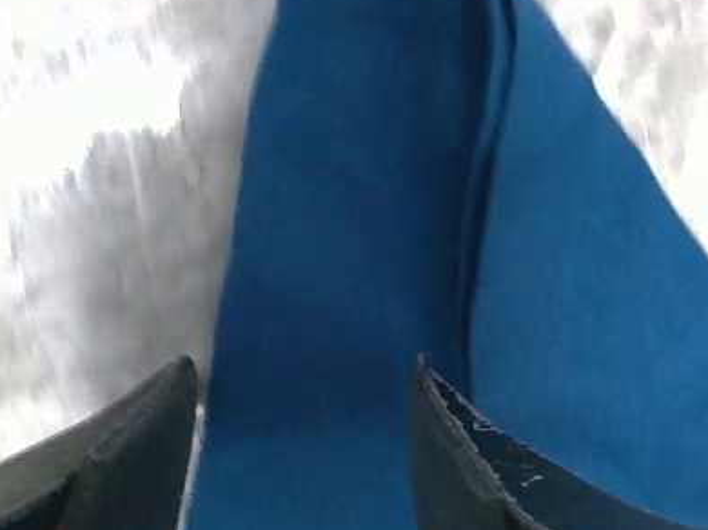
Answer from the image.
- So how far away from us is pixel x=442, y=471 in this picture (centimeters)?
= 10.3
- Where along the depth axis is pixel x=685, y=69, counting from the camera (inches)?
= 5.9
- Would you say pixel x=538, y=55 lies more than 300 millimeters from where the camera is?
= nope
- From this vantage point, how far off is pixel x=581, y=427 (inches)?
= 6.5
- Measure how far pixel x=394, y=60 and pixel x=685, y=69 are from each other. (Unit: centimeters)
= 6.2
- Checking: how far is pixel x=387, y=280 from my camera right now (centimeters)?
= 15.1
